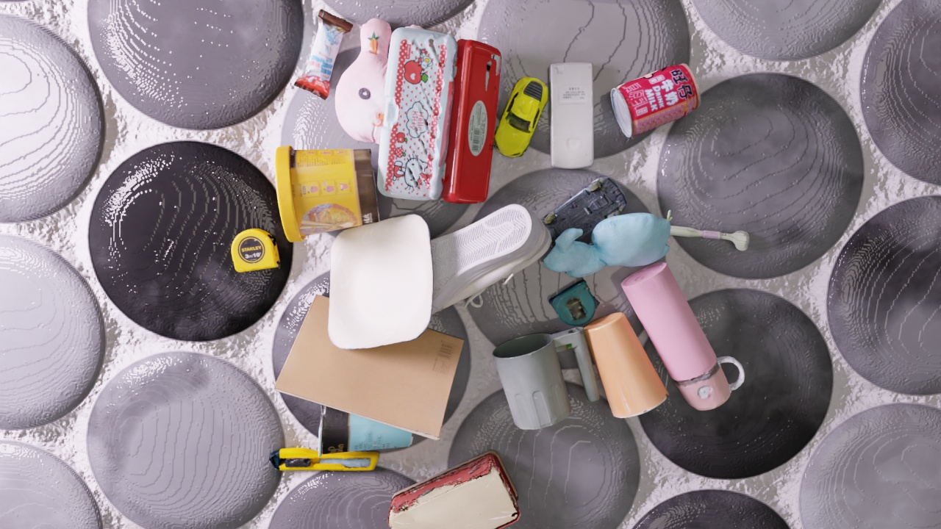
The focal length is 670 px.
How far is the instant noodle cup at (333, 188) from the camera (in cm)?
84.1
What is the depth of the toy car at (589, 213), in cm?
88.3
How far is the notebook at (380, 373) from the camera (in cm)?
86.8
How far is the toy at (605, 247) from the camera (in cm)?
86.2
